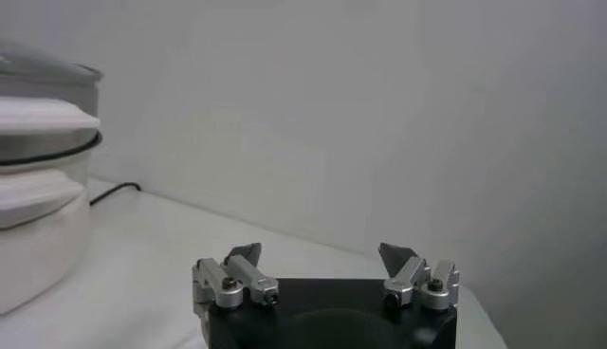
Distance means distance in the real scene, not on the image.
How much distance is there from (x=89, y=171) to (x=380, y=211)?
0.575 metres

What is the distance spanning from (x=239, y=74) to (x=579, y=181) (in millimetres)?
562

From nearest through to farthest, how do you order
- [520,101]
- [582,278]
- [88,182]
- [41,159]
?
[41,159] < [520,101] < [582,278] < [88,182]

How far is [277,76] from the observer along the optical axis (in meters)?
0.517

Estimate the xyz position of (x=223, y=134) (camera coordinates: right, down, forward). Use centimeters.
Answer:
(-14.8, -7.8, 55.7)

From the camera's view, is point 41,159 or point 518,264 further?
point 518,264

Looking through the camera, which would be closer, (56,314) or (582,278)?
(56,314)

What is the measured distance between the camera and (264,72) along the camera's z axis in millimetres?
521

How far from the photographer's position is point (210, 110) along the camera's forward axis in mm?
552

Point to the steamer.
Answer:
[38, 228]

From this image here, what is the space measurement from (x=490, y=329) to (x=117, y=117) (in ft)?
2.323

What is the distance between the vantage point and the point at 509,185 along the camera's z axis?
0.492 m

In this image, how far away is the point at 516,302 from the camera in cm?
53.7

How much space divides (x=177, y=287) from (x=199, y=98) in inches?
12.91

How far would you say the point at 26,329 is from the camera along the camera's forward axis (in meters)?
0.274

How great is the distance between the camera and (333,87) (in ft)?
1.651

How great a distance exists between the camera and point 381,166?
20.46 inches

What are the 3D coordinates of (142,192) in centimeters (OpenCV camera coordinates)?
(-31.6, 2.8, 60.2)
